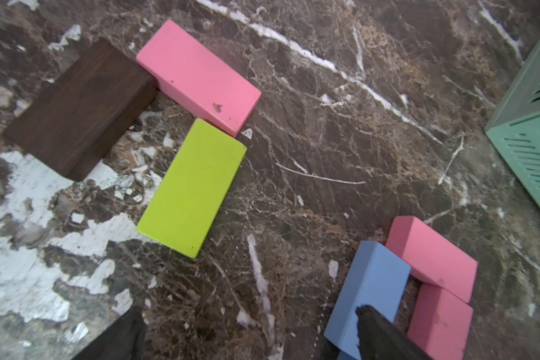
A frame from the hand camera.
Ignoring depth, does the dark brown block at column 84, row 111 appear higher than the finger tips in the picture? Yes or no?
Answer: Yes.
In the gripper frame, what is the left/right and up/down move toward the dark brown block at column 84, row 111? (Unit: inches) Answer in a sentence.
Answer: The sideways and vertical offset from the gripper's axis to the dark brown block at column 84, row 111 is 3.0 in to the left and 3.0 in up.
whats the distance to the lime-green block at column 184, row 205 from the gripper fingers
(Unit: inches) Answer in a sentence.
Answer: The Euclidean distance from the gripper fingertips to the lime-green block at column 184, row 205 is 2.2 in.
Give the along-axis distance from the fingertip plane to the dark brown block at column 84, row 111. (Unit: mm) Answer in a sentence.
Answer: The remaining forward travel before the fingers are even with the dark brown block at column 84, row 111 is 40 mm.
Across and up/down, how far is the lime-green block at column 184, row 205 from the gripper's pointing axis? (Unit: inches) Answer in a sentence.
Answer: Aligning the claw with the lime-green block at column 184, row 205 in the gripper frame takes 1.3 in to the left and 1.4 in up.
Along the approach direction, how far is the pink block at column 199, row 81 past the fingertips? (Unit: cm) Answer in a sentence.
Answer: The fingertips would draw even with the pink block at column 199, row 81 after a forward move of 6.4 cm.
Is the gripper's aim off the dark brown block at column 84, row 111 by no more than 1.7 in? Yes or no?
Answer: no
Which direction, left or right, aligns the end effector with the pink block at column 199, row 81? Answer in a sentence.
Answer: Compared with the jaws, the pink block at column 199, row 81 is off to the left.
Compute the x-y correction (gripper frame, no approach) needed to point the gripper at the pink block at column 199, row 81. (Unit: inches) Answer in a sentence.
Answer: The in-plane displacement from the gripper axis to the pink block at column 199, row 81 amounts to 1.1 in to the left and 3.4 in up.
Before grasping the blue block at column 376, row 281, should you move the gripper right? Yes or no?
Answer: yes
